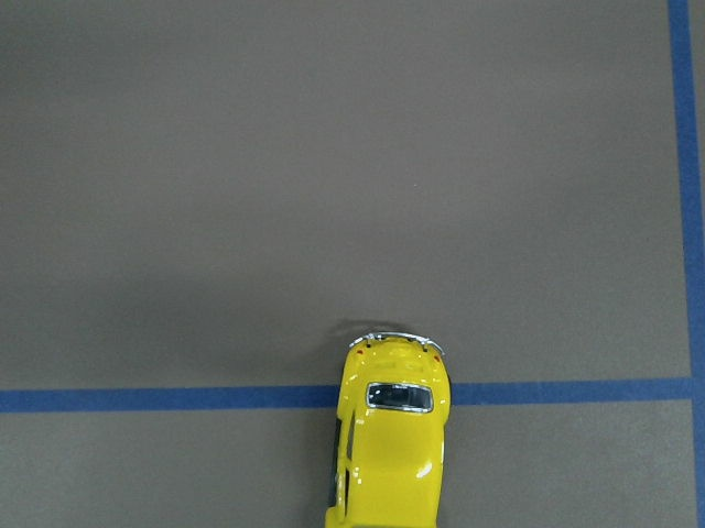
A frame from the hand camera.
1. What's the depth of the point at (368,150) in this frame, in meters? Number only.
0.242
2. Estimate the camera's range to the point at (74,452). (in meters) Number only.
0.232
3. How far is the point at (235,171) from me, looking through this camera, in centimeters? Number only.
24.1
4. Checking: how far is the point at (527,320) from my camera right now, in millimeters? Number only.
236
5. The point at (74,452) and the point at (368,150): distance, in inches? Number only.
7.7
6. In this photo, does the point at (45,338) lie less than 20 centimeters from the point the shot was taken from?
no
